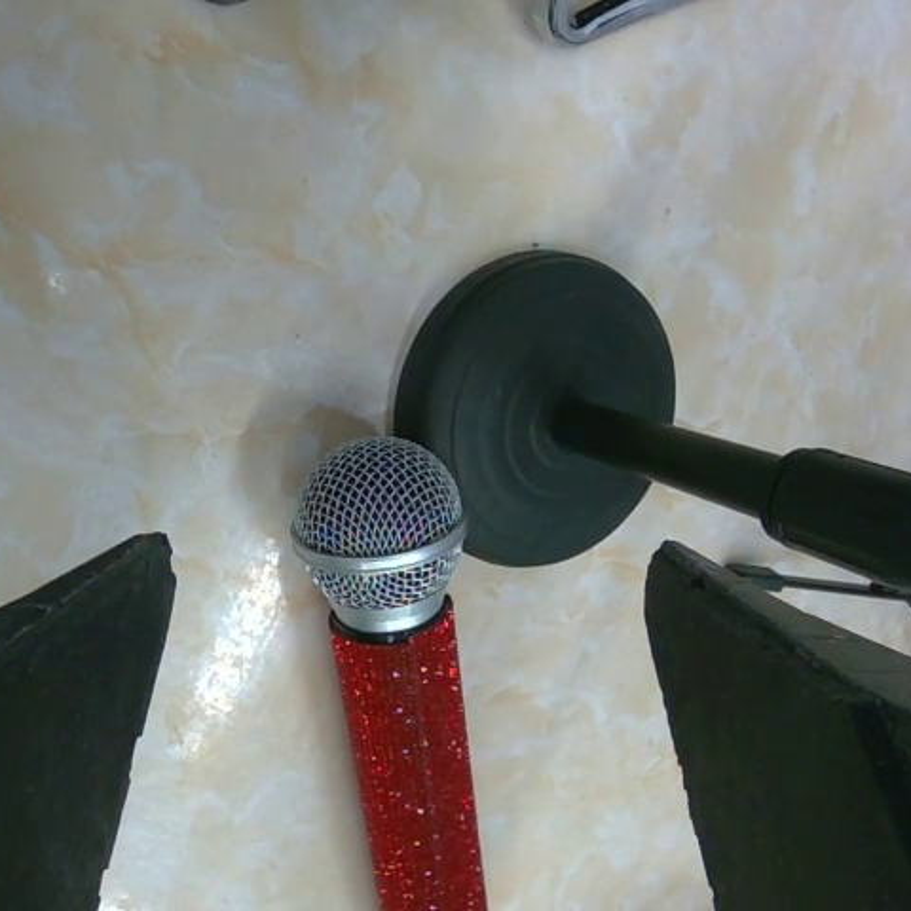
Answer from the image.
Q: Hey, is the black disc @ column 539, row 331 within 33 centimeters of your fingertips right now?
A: yes
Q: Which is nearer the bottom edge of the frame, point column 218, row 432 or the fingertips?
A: the fingertips
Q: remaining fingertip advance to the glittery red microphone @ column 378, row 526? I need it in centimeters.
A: 4.7
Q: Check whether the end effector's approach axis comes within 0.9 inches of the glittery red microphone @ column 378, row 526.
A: no
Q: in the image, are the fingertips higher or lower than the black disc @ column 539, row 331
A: lower
